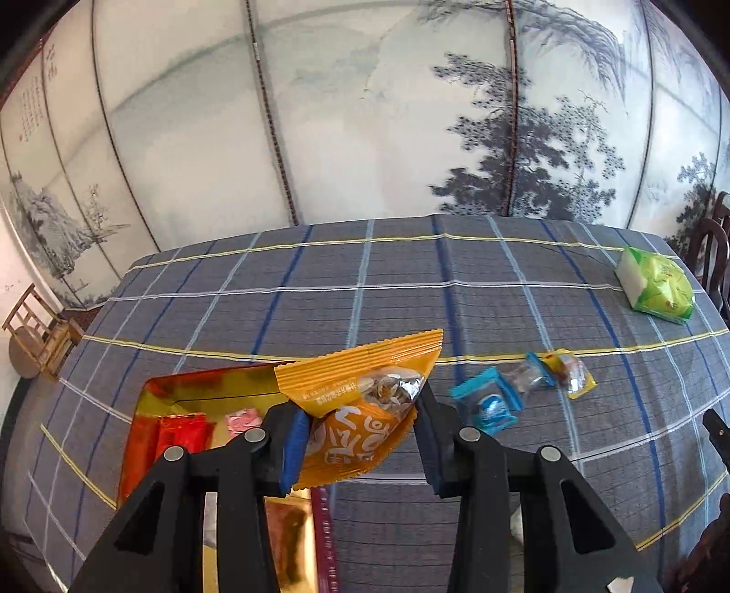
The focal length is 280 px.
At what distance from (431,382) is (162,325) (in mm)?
380

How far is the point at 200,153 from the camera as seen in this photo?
0.507 m

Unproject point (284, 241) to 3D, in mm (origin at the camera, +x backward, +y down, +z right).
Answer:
(-453, -117, -135)

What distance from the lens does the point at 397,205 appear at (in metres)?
0.594

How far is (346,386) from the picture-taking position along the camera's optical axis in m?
0.092

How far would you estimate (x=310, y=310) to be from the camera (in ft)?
1.069

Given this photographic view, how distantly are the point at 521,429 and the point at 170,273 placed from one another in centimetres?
59.0

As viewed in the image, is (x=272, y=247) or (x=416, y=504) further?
(x=272, y=247)

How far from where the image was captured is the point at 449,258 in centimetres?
36.1

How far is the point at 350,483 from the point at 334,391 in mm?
142

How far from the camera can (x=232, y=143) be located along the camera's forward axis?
1.625ft

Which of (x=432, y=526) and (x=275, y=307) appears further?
(x=275, y=307)

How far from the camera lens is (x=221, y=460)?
61mm

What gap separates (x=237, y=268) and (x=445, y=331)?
0.329 meters

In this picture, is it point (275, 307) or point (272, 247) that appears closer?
point (275, 307)

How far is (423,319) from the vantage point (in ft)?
0.967

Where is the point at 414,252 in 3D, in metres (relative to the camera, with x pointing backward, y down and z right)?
(-0.384, -0.081, 0.071)

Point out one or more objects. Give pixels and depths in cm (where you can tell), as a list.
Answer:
- orange snack packet (360,405): 9.0 cm
- blue packet (488,403): 19.2 cm
- small wooden stool (33,332)
- painted folding screen (319,114): 45.6 cm
- yellow packet (570,372): 19.8 cm
- pink sweet (241,419): 20.6 cm
